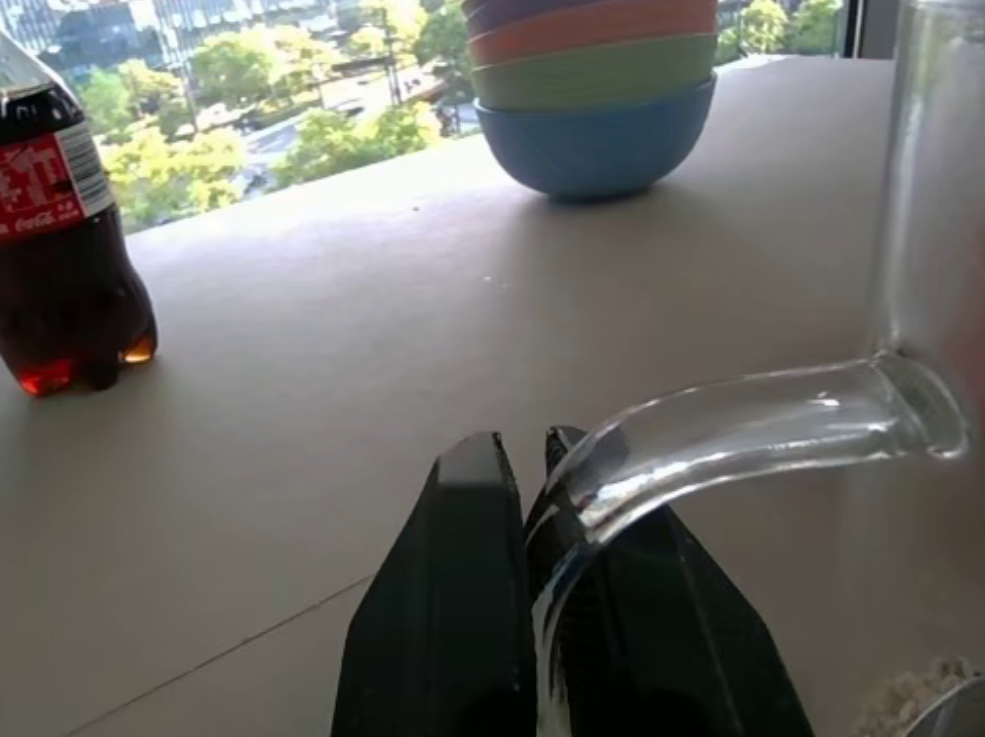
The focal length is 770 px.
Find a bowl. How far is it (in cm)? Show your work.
Position in the image: (541, 137)
Endpoints: (493, 155), (699, 133)
Size in pixels = √((699 - 493)² + (155 - 133)²) = 207 px
Actual size ≈ 11.0 cm
Depth = focal length · actual size / size in pixels = 770 · 11.0 / 207 = 40.9 cm
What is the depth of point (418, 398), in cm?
25.7
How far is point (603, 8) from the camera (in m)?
0.353
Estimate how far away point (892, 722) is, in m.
0.127
